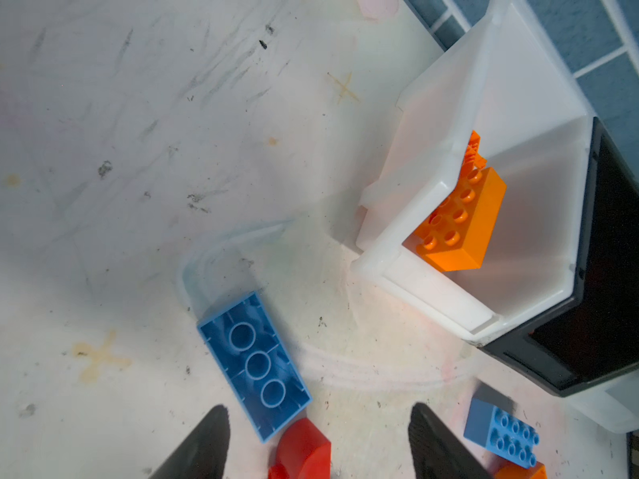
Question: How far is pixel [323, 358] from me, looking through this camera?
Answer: 17.0 cm

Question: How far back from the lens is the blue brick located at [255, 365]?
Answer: 13.5 cm

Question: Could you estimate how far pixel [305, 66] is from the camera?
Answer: 19.7 cm

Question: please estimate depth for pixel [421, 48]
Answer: 25.7 cm

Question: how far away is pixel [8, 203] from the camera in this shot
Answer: 11.6 cm

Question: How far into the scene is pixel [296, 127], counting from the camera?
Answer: 18.6 cm

